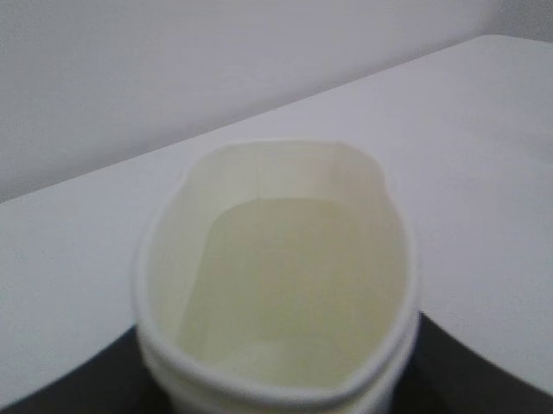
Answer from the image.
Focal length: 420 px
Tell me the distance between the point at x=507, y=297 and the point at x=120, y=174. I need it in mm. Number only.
276
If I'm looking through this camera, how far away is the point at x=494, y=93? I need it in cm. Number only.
47.2
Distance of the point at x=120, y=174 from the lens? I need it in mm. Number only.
336
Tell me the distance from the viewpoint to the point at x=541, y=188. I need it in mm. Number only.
308
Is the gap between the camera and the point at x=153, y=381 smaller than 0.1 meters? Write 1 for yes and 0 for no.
1
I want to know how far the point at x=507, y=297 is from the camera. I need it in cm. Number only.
22.0
